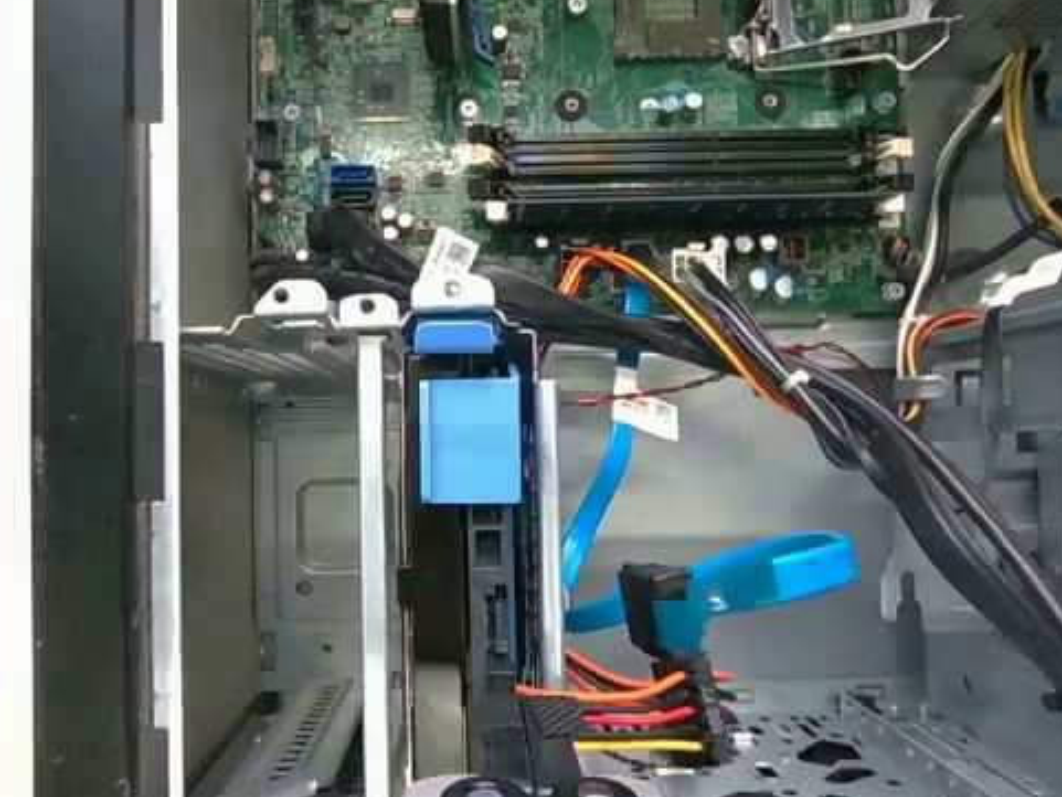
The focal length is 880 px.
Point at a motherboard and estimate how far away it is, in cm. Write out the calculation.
Pixel: (650, 56)
Edges: (255, 90), (899, 90)
Span in pixels = 899 - 255 = 644 px
Actual span ~ 24.3 cm
Depth = focal length * actual span / span in pixels = 880 * 24.3 / 644 = 33.2 cm
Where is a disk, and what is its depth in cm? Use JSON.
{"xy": [473, 444], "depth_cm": 18.4}
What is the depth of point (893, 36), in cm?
31.2
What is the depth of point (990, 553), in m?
0.227
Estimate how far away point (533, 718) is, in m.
0.158
